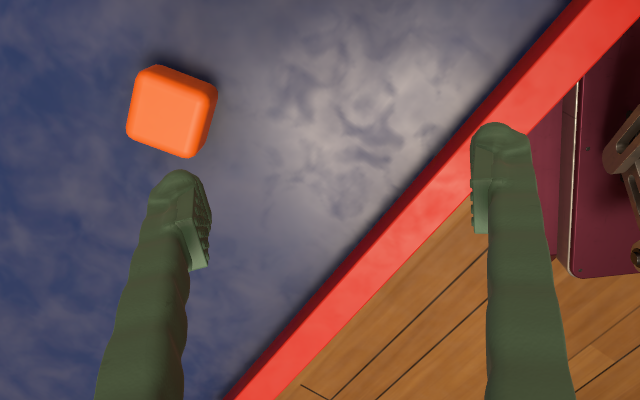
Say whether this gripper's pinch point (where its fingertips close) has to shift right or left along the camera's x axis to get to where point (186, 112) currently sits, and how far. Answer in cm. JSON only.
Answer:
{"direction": "left", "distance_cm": 9.2}

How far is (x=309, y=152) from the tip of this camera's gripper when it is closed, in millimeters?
172

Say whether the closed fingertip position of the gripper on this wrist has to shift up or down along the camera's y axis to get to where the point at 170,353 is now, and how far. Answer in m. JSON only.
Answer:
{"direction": "down", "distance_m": 0.040}

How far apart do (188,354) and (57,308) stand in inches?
4.91

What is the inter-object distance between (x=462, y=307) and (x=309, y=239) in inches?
44.71

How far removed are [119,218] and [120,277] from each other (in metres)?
0.059

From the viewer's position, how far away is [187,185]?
0.531 feet

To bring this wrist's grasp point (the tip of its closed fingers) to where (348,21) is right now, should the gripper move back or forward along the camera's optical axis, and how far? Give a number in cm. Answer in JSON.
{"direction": "forward", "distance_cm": 12.9}

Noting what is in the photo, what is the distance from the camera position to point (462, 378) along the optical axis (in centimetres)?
150.4

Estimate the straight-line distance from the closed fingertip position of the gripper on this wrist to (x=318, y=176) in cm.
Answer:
17.8

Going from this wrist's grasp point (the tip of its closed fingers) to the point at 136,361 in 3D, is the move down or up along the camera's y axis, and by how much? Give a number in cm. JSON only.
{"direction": "down", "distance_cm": 3.9}

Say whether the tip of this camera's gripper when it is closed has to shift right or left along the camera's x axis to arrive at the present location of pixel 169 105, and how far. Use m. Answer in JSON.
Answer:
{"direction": "left", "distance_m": 0.102}

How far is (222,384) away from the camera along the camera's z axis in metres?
0.450

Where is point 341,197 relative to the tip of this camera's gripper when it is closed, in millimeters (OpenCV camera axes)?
(11, 7, 184)

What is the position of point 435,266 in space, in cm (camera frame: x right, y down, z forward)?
(33.1, 19.1, 132.7)

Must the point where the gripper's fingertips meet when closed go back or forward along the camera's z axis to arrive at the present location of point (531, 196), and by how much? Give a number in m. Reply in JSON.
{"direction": "back", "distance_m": 0.055}

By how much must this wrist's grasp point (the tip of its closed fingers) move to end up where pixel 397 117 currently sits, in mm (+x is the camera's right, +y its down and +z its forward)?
(49, -50, 155)

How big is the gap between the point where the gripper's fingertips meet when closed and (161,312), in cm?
8.8

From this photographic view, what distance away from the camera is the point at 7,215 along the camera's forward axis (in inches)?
15.00

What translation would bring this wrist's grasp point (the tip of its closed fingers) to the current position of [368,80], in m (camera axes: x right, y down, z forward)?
(0.028, -0.073, 0.145)
